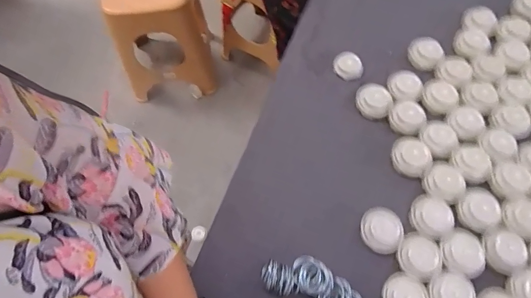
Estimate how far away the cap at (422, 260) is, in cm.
51.6
